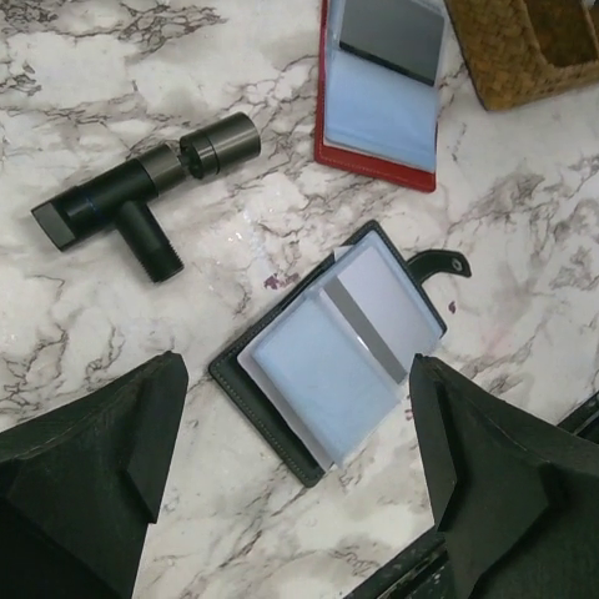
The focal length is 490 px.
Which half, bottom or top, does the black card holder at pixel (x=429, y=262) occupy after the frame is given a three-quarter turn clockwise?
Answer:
top
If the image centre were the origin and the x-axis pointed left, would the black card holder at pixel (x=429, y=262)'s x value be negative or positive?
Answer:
negative
